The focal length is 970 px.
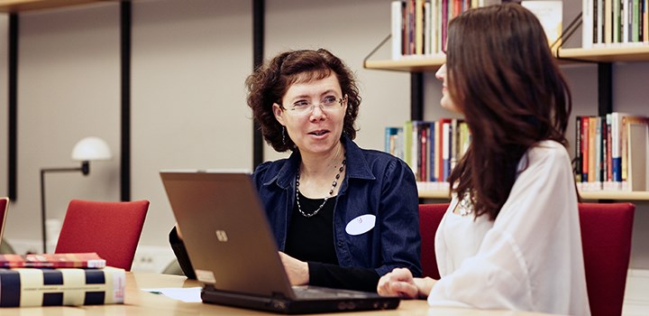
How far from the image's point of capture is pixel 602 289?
2236 millimetres

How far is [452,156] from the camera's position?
413cm

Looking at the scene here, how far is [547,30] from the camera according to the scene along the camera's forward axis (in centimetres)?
394

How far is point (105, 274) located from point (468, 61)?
35.1 inches

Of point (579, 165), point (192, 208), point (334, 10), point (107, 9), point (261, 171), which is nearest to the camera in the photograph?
point (192, 208)

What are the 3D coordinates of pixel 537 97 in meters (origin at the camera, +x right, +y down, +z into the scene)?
(0.44, -0.13, 2.03)

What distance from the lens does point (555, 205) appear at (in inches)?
78.4

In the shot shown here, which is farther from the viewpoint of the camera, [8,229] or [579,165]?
[8,229]

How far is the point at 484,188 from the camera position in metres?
2.05

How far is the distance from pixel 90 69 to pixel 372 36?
6.70 feet

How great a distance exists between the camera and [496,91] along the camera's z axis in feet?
6.63

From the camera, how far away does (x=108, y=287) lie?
2066 millimetres

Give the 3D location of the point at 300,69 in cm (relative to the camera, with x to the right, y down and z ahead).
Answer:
(-7, -26, 280)

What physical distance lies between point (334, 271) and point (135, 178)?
3576 millimetres

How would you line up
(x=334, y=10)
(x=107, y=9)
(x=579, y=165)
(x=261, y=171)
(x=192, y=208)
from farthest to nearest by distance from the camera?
(x=107, y=9), (x=334, y=10), (x=579, y=165), (x=261, y=171), (x=192, y=208)

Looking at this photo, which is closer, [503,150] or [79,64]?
[503,150]

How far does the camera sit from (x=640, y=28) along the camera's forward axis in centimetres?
370

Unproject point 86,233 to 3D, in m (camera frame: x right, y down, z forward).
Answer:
(-0.81, 0.26, 3.31)

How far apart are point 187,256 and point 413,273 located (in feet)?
1.98

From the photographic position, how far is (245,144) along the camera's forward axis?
5.29 m

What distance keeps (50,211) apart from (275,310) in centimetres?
455

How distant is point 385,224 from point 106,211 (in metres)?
1.12

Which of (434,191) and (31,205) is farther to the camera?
(31,205)
